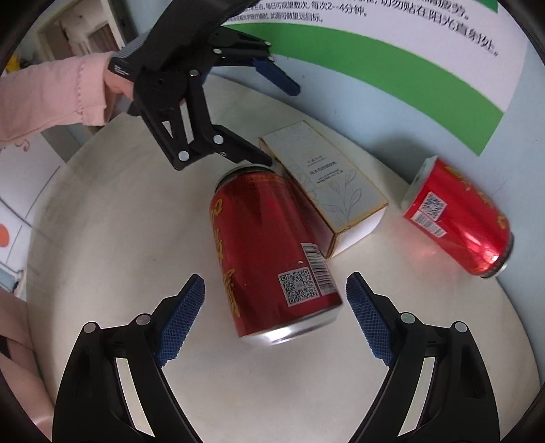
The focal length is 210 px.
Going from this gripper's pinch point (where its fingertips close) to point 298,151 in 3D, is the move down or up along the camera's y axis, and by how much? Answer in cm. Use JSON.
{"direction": "up", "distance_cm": 10.0}

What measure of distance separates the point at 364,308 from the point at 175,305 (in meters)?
0.089

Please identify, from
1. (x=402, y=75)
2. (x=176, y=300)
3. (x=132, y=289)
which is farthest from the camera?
(x=132, y=289)

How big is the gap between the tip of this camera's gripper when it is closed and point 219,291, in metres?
0.071

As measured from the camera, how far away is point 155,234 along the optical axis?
0.669 feet

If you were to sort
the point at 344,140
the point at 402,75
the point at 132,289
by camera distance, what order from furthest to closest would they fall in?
the point at 344,140 → the point at 132,289 → the point at 402,75

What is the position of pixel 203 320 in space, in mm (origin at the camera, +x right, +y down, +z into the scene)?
(-63, 83, 162)

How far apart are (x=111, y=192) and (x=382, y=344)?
36.1 centimetres

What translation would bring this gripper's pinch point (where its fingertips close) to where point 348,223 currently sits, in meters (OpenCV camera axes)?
(0.050, -0.038, 0.009)

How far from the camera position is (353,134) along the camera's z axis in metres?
0.228

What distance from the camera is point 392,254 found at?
0.165 metres

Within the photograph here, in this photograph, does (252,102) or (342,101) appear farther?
(252,102)

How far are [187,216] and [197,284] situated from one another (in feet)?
0.422

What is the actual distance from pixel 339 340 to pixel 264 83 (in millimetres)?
375

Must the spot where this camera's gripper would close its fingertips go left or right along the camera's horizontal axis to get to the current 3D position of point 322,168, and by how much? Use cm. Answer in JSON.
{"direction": "right", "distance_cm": 3.7}

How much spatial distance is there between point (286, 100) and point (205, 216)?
0.219 meters

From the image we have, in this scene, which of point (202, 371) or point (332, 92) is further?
point (332, 92)

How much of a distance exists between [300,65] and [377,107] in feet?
0.389

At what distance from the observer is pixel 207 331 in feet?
0.515

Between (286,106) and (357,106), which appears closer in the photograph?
(357,106)

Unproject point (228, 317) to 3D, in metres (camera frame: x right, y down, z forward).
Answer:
(-0.040, 0.079, 0.164)

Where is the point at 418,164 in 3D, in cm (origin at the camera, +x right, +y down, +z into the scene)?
(15.2, -6.4, 17.5)

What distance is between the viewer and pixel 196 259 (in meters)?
0.188

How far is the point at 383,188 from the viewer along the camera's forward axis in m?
0.197

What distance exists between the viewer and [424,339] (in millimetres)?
55

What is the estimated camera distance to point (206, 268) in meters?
0.184

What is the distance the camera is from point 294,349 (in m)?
0.146
